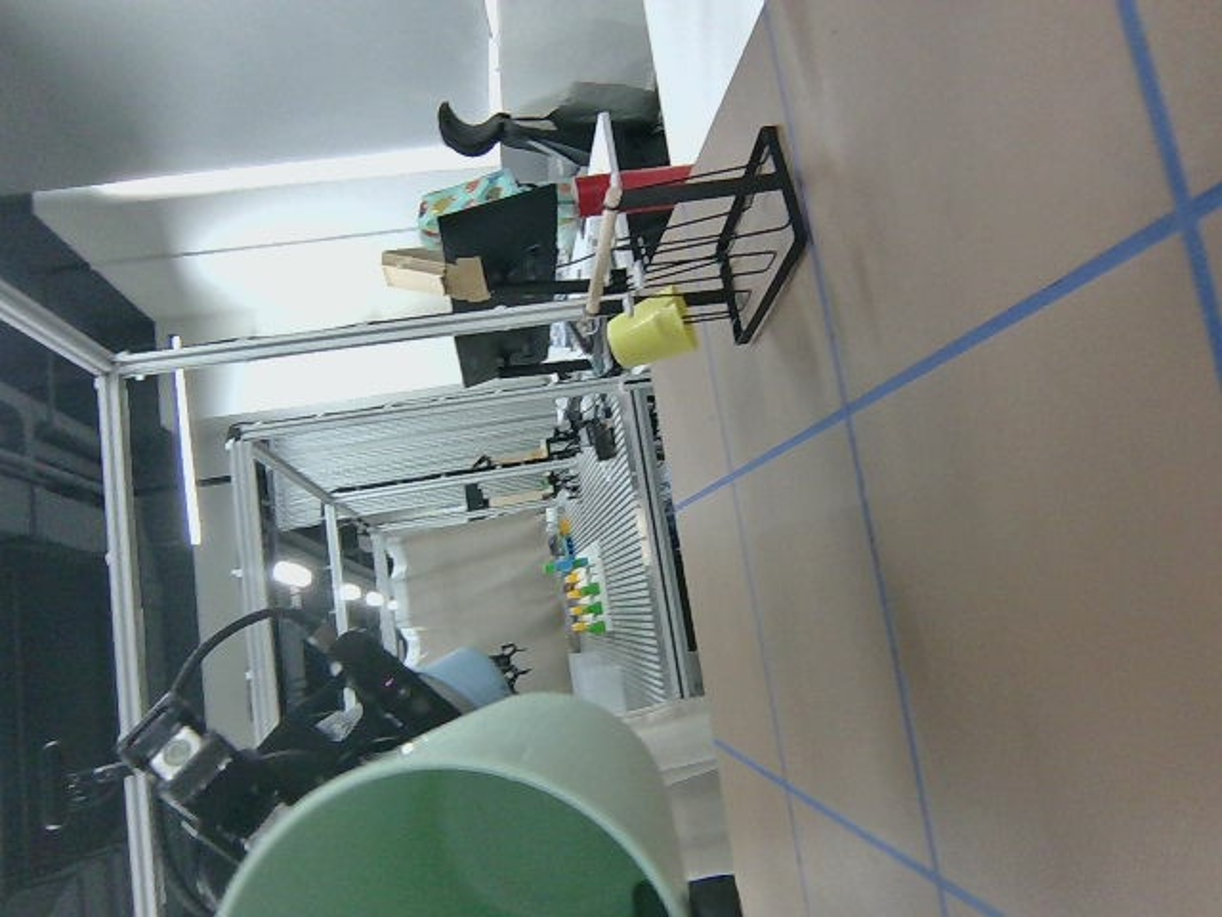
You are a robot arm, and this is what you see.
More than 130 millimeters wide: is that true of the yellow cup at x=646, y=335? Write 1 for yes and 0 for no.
0
